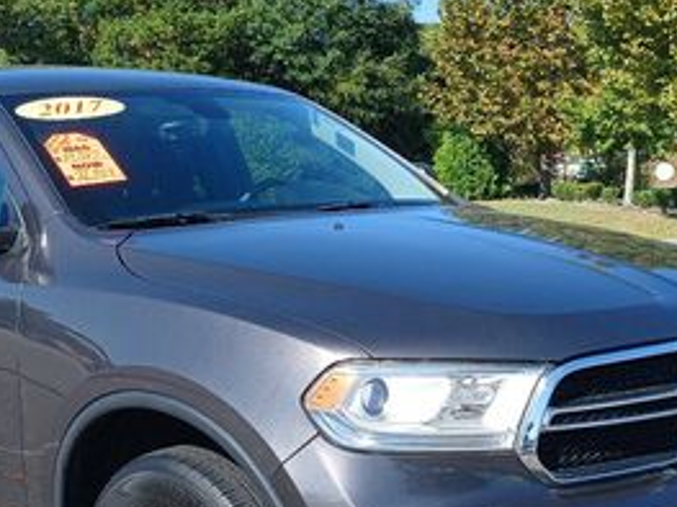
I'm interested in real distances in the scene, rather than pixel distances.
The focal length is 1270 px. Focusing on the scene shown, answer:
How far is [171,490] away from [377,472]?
60 cm

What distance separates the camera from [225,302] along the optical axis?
3090mm

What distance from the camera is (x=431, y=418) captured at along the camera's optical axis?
2806 mm

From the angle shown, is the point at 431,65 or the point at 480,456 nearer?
the point at 480,456

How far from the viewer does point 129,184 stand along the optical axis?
394 centimetres

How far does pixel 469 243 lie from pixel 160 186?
39.5 inches

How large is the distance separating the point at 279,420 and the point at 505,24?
42.9m

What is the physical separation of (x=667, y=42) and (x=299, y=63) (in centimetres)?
2515

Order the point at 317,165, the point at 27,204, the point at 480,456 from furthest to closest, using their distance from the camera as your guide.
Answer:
the point at 317,165, the point at 27,204, the point at 480,456

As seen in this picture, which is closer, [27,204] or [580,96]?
[27,204]

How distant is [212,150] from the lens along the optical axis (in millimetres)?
4322

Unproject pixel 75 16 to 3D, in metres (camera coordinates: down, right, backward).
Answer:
(-8.64, -9.58, -46.04)

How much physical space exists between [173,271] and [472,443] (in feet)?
3.10

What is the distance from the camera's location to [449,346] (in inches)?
112

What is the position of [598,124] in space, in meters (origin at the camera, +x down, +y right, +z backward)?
(-3.67, 7.40, -37.89)

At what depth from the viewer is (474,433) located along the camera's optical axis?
2804 millimetres

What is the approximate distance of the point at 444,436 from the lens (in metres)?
2.80

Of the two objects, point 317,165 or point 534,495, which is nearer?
point 534,495

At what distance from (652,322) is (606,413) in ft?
0.93

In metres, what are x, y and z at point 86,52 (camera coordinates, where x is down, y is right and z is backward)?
(-7.52, -9.44, -47.22)

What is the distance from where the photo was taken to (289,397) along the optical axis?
2.85m

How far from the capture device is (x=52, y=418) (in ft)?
11.4

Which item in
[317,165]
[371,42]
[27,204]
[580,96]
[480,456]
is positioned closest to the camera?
[480,456]
